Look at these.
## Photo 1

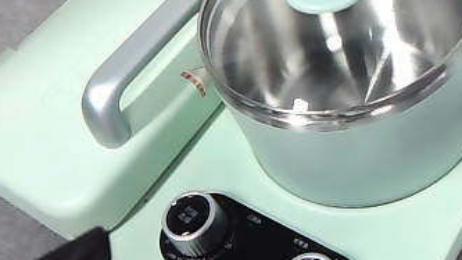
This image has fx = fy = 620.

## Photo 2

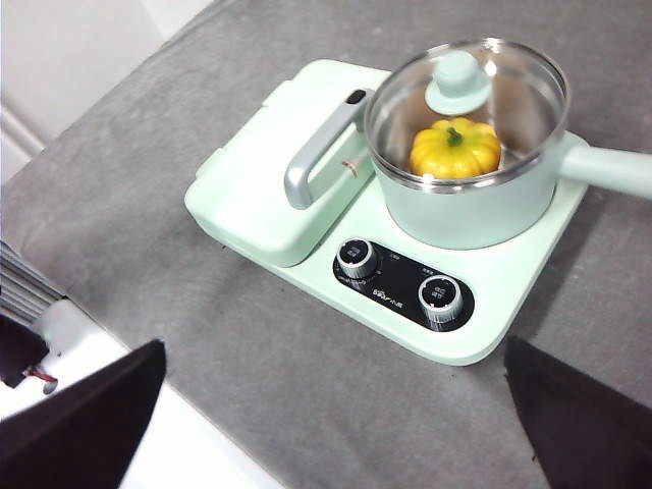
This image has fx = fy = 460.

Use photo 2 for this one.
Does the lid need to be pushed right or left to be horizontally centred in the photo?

left

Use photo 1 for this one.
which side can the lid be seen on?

right

